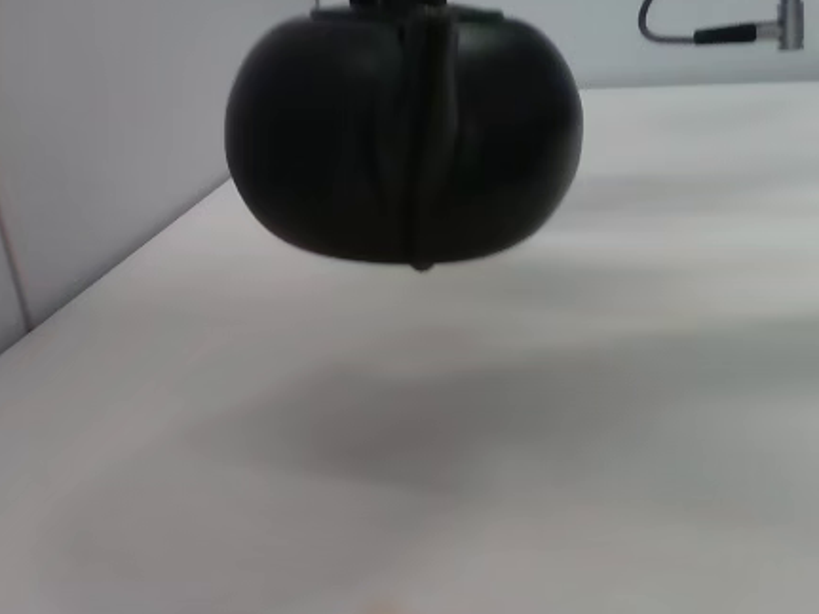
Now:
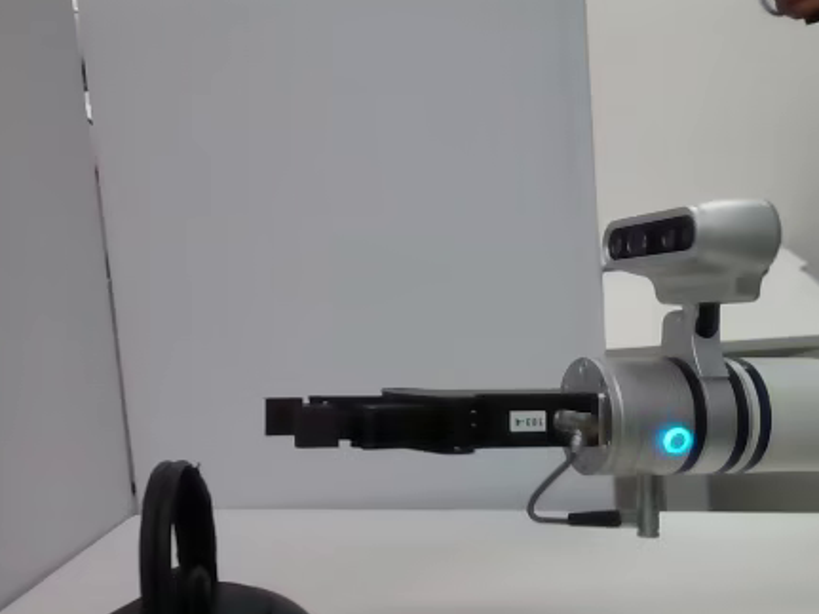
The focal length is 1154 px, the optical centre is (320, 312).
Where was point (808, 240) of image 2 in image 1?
out of view
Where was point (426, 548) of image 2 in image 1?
[652, 126]
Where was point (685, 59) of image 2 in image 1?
out of view
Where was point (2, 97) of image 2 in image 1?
out of view
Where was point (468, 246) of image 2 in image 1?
out of view
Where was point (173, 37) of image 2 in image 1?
out of view
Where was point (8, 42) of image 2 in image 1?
out of view
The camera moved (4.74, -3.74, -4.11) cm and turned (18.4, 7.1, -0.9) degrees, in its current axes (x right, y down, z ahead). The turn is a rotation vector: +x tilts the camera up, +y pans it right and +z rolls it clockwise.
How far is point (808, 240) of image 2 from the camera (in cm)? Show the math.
Same point in image 1: out of view, so can't triangulate
Depth by eye ≈ 267.5 cm
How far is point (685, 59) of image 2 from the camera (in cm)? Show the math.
Same point in image 1: out of view, so can't triangulate
Depth by eye ≈ 266.8 cm
